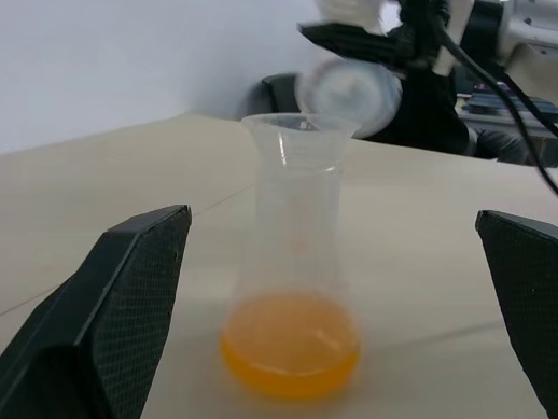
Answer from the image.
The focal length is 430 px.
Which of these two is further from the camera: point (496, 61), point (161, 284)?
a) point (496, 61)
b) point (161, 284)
a
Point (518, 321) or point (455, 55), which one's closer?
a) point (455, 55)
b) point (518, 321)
b
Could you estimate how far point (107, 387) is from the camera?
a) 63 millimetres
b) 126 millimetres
a
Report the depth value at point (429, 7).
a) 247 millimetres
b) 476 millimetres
a
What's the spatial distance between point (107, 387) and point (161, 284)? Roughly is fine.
22 millimetres
